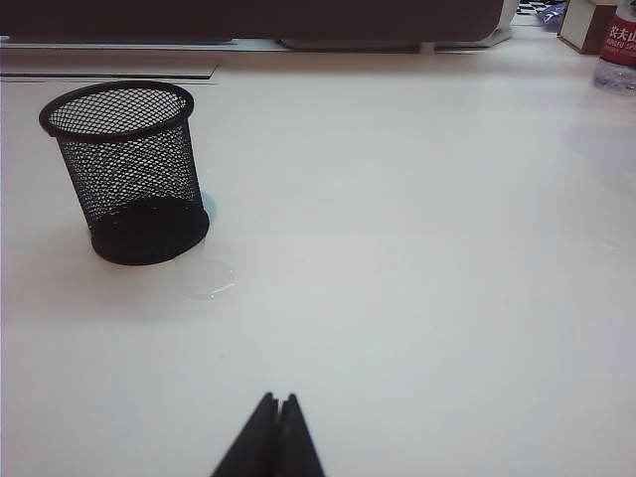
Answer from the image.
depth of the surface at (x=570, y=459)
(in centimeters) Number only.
21.1
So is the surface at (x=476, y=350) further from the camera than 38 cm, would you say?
no
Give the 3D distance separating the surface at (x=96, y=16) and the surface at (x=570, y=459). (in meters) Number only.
0.805
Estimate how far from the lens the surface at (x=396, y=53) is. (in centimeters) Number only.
73.0
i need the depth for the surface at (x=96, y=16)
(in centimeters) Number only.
69.7
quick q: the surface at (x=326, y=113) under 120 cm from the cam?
yes
